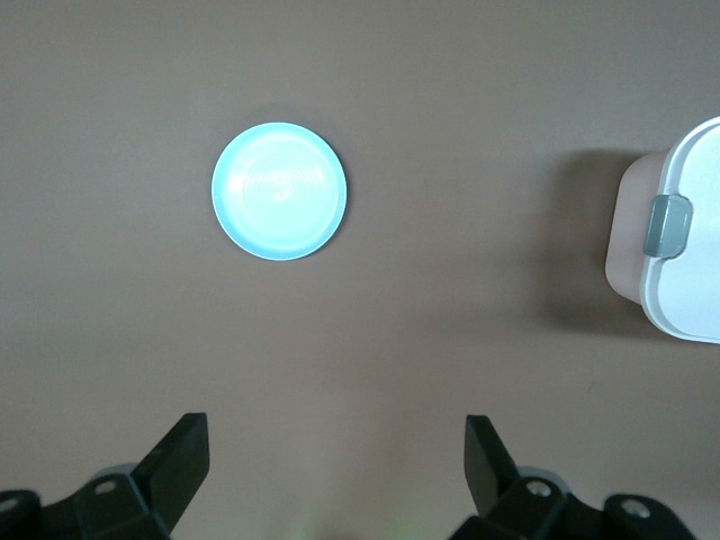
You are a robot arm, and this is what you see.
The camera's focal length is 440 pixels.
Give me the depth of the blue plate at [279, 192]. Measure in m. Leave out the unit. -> 0.607
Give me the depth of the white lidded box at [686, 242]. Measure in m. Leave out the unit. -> 0.449
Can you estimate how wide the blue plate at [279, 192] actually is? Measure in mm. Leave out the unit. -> 187
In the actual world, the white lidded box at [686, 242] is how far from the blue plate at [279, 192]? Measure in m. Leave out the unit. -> 0.486
